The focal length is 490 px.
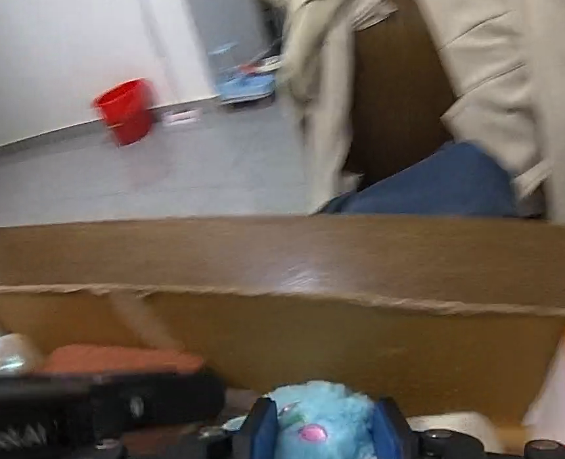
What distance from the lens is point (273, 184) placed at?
1882 mm

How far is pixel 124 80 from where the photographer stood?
2.698 m

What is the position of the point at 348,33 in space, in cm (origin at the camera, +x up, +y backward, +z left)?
(30.4, -70.7, -9.5)

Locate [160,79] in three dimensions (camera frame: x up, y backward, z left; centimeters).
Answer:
(85.8, -263.1, 69.5)

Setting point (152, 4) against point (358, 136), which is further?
point (152, 4)

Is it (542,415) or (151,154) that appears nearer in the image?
(542,415)

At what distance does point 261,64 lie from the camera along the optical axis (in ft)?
9.080

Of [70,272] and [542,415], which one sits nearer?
[542,415]

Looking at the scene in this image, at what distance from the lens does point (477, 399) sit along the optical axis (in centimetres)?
15.5

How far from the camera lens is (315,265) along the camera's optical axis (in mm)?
282

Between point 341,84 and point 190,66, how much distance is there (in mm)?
2013

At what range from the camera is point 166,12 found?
92.52 inches

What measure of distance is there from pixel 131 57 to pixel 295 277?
267.0 cm

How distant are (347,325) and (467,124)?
2.004ft

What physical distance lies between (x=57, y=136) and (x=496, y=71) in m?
3.192

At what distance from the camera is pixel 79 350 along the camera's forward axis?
226 mm

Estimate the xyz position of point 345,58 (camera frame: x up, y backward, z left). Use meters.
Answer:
(0.266, -0.719, -0.091)

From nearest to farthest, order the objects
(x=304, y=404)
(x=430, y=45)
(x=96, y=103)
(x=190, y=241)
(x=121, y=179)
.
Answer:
(x=304, y=404) → (x=190, y=241) → (x=430, y=45) → (x=121, y=179) → (x=96, y=103)

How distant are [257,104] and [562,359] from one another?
257.4 cm

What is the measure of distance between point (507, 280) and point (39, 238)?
39.3cm

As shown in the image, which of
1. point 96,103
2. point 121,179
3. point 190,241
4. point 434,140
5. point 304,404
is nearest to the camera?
point 304,404

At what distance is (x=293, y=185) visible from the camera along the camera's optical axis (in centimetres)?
183.5

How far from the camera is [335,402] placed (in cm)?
13.3
